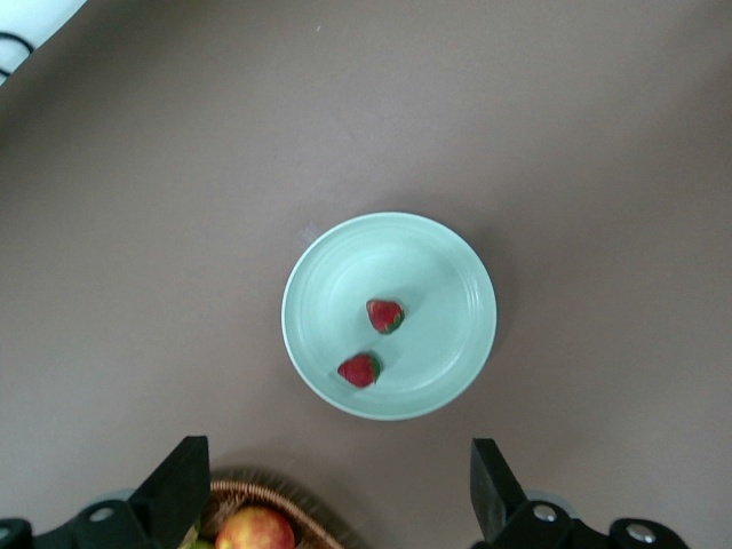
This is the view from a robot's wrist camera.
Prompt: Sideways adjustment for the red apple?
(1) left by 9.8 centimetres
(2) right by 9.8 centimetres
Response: 1

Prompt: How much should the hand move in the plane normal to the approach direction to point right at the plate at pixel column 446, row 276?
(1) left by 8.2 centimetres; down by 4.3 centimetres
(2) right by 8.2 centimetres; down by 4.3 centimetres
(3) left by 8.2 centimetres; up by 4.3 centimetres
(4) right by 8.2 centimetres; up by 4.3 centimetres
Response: 4

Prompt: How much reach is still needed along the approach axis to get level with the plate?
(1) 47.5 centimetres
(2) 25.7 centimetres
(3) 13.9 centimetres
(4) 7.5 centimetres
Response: 2

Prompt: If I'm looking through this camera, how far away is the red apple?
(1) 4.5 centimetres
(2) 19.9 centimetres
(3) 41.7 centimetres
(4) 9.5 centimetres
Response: 3

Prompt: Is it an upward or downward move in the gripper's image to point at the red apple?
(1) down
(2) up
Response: 1

